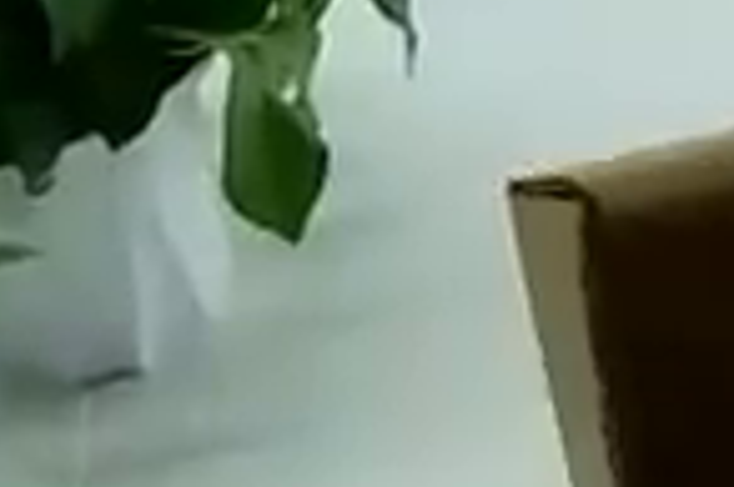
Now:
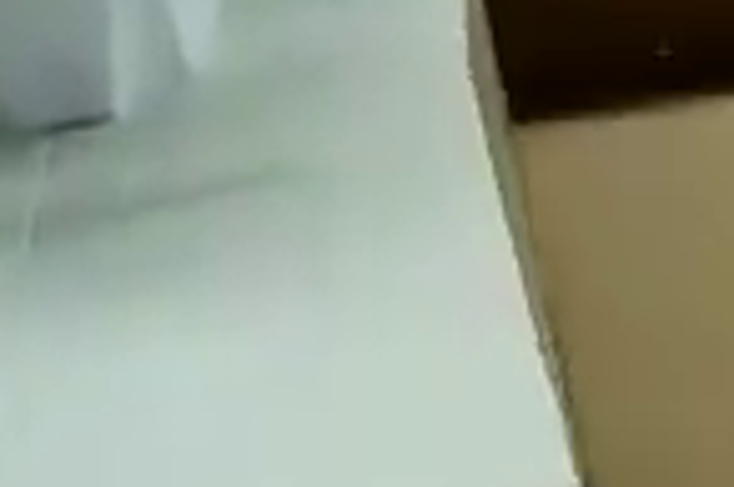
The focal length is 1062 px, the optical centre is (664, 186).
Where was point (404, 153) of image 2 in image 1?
[416, 393]
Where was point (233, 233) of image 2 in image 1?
[270, 480]
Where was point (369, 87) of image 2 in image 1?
[376, 327]
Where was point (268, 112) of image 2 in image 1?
[286, 357]
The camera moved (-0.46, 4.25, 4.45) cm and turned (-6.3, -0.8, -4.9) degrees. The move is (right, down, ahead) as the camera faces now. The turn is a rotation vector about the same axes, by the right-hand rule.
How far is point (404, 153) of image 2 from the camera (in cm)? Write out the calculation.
Same point in image 1: (416, 393)
Lens distortion: too large to triangulate
Estimated depth ~ 39.4 cm
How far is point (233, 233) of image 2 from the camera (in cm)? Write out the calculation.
Same point in image 1: (270, 480)
Lens distortion: too large to triangulate
Estimated depth ~ 35.4 cm
